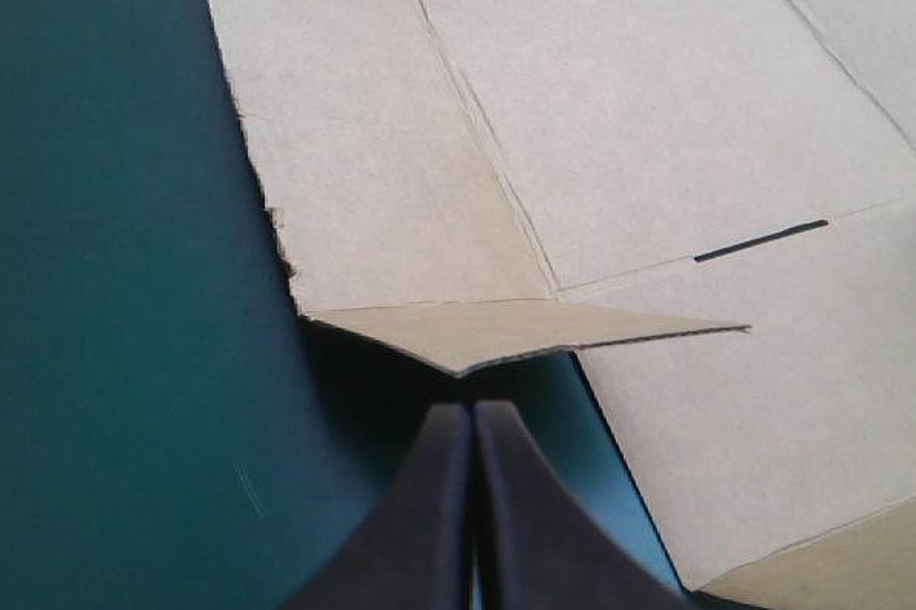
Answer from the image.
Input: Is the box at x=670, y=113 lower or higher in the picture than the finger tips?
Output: Higher.
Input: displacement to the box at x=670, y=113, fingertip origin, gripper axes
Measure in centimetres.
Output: Right by 9.2 cm; up by 1.3 cm; forward by 23.7 cm.
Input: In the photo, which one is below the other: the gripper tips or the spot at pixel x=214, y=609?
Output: The spot at pixel x=214, y=609.
